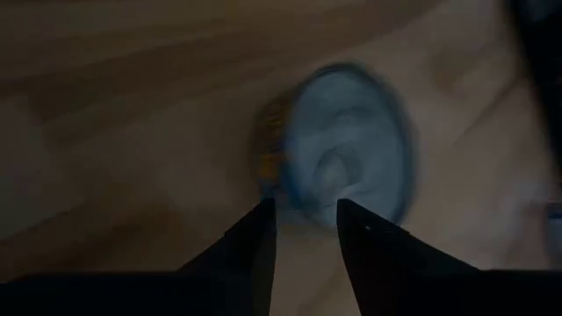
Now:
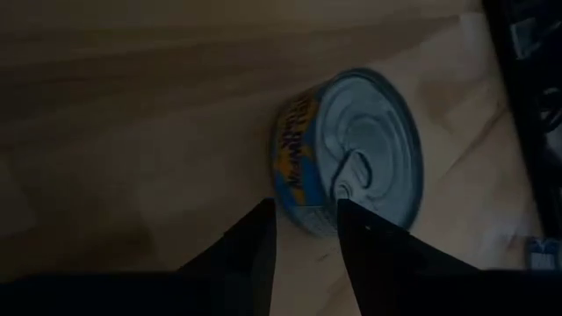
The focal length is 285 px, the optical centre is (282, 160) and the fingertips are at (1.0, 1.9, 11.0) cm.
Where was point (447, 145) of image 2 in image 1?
[457, 114]
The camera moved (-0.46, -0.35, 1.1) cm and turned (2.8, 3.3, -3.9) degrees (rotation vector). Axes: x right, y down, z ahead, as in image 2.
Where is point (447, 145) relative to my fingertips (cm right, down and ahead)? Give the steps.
Match in image 1: (457, 114)
Lens distortion: small
With the camera's turn undone = (457, 114) rotated by (-2.8, -3.3, 3.9) degrees = (436, 140)
Parallax in x = 436 - 447 = -11 px
Pixels from centre = 436 - 282 = 154 px
Depth = (focal length × move right - pixels from centre × move ahead) / parallax = (285 × (-0.46) - 154 × 1.1) / (-11) = (-131.1 - 169.4) / (-11) = -300.5 / (-11) = 27.3 cm
Right of the camera = (x - centre x) × depth / focal length = (447 - 282) × 27.3 / 285 = 15.8 cm
Down from the camera = (y - centre y) × depth / focal length = (145 - 160) × 27.3 / 285 = -1.4 cm
From the fingertips = (right, down, depth) - fingertips = (15.8, -1.4, 27.3) - (1.0, 1.9, 11.0) = (14.8, -3.3, 16.3) cm
Between the fingers? no
